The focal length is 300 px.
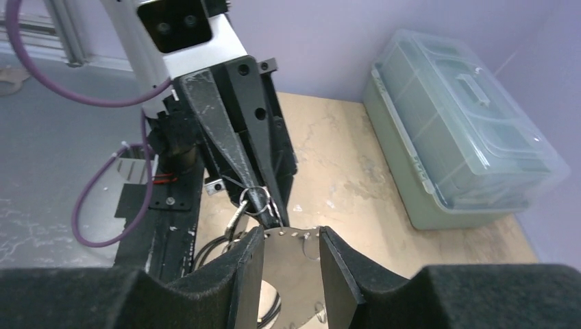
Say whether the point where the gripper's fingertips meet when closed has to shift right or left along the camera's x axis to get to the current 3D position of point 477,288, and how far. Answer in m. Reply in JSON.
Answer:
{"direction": "right", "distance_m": 0.022}

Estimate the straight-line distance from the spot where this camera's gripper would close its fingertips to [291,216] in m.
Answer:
0.416

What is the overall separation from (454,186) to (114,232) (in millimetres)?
555

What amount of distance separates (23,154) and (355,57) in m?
0.705

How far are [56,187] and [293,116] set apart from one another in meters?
0.482

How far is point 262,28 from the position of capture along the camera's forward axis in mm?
660

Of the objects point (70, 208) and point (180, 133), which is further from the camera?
point (70, 208)

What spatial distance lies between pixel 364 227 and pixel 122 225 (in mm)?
424

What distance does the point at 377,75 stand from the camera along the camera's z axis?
0.712m

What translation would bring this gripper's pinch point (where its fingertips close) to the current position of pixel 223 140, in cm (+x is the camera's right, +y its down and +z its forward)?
(-4.6, -4.5, 4.9)

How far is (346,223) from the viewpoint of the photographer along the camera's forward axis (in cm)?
57.7

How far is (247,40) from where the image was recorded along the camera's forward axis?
2.224 feet

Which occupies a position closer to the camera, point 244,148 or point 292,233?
point 292,233

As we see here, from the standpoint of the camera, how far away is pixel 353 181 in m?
0.643

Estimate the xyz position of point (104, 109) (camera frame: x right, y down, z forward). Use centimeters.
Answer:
(-38.7, -12.0, 59.5)

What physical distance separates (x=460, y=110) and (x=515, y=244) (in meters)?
0.358

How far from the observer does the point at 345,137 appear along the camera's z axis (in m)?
0.722

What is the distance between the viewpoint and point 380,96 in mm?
693

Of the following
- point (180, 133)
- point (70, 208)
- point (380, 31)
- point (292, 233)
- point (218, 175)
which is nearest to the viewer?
point (292, 233)

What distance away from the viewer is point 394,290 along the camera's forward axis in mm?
43

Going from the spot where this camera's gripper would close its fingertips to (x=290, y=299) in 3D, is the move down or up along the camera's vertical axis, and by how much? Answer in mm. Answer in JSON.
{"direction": "down", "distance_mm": 67}

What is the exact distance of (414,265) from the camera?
556 millimetres

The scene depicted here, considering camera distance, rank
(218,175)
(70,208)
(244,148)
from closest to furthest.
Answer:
(244,148) < (218,175) < (70,208)

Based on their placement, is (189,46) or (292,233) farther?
(189,46)

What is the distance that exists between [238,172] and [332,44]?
61.0 centimetres

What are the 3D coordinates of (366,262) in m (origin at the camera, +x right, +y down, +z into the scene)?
(0.021, 0.028, 0.088)

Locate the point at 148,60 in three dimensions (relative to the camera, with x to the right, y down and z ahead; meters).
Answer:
(-0.194, -0.142, 0.388)
